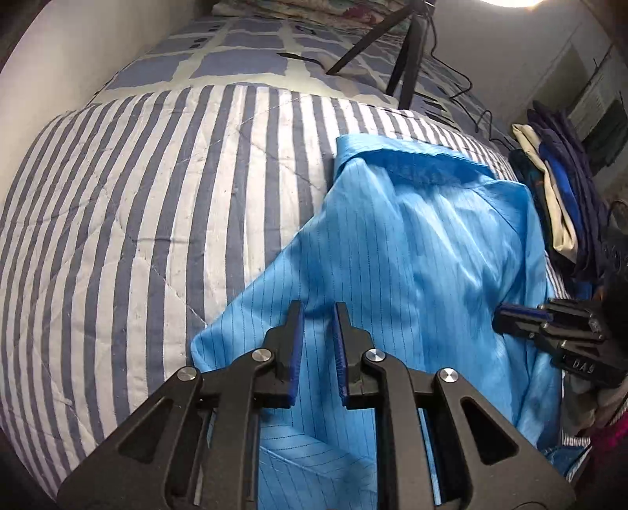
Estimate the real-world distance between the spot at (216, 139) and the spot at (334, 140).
It's about 8.8 cm.
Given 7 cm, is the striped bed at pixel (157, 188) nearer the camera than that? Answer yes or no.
no
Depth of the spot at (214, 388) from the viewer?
6.4 cm, roughly.
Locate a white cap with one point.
I can't answer that: there isn't a white cap in the photo.
